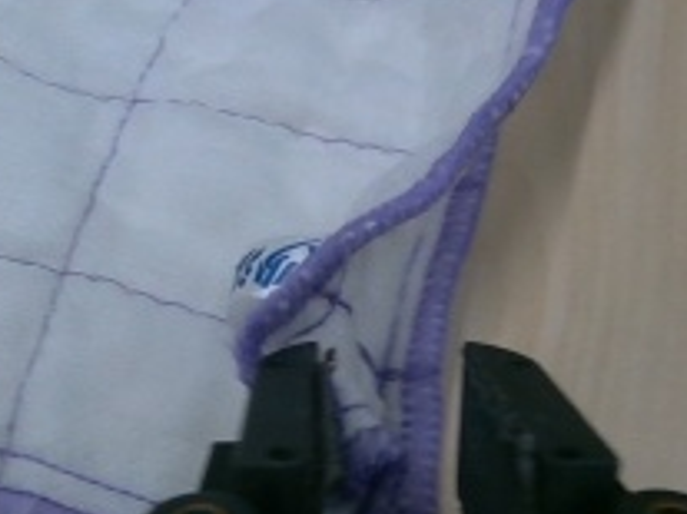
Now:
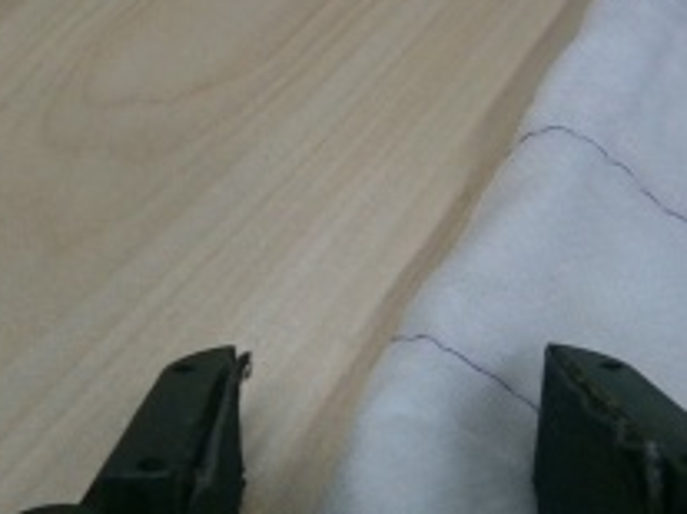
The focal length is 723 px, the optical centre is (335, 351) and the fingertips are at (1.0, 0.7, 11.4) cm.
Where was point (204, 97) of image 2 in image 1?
out of view
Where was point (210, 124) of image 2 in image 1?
out of view
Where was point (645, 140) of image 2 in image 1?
[20, 36]
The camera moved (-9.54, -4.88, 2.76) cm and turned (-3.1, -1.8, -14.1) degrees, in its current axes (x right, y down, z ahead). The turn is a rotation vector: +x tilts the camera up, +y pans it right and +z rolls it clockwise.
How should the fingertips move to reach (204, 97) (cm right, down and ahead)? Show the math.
Same point in image 1: out of view, so can't triangulate
Depth by eye ≈ 14.0 cm
Right of the camera = (x - centre x) × depth / focal length = (204 - 335) × 14.0 / 723 = -2.5 cm
Down from the camera = (y - centre y) × depth / focal length = (97 - 351) × 14.0 / 723 = -4.9 cm
Offset = (right, down, depth) - fingertips = (-2.5, -4.9, 14.0) - (1.0, 0.7, 11.4) = (-3.5, -5.6, 2.6) cm
Between the fingers? no
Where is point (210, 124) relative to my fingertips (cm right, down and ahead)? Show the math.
Same point in image 1: out of view, so can't triangulate
Depth by eye ≈ 13.8 cm
Right of the camera = (x - centre x) × depth / focal length = (210 - 335) × 13.8 / 723 = -2.4 cm
Down from the camera = (y - centre y) × depth / focal length = (124 - 351) × 13.8 / 723 = -4.3 cm
Offset = (right, down, depth) - fingertips = (-2.4, -4.3, 13.8) - (1.0, 0.7, 11.4) = (-3.4, -5.0, 2.4) cm
Between the fingers? no
